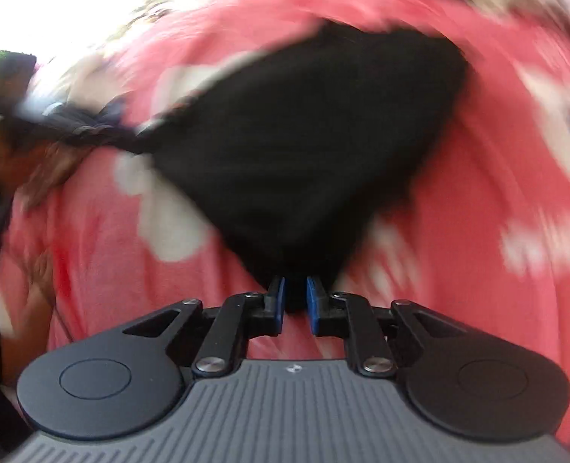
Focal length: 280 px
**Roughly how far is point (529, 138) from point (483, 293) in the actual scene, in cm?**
16.0 cm

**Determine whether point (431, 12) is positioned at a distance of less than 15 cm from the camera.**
no

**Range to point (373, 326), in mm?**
73 mm

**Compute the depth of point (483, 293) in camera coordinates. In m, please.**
0.138 m

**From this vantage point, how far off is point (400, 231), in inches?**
6.8 in

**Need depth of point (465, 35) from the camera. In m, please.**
0.260 m

